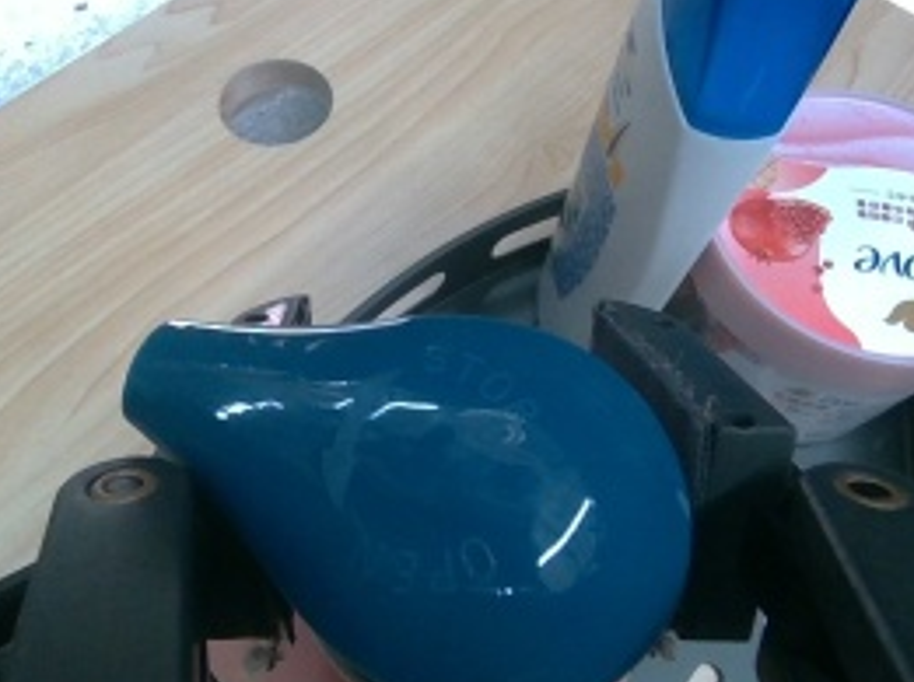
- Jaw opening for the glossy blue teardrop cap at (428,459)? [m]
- 0.046 meters
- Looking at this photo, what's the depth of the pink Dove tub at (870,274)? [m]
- 0.210 meters
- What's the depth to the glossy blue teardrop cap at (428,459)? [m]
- 0.073 meters
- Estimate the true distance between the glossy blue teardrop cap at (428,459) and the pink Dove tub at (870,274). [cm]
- 19.2 centimeters
